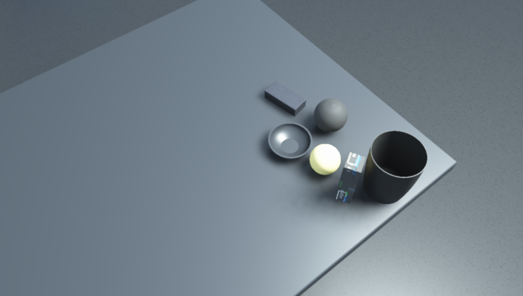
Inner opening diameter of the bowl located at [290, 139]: 0.079 m
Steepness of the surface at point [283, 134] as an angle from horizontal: 30 deg
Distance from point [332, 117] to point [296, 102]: 0.096 m
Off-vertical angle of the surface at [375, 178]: 2 deg
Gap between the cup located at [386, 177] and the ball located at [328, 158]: 0.045 m
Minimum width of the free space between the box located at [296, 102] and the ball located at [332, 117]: 0.034 m
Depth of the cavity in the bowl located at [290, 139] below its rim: 0.021 m
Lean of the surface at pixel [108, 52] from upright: 90 deg
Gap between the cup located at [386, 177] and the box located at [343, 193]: 0.009 m
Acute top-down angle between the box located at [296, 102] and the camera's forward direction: 51 deg
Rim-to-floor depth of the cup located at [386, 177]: 0.106 m
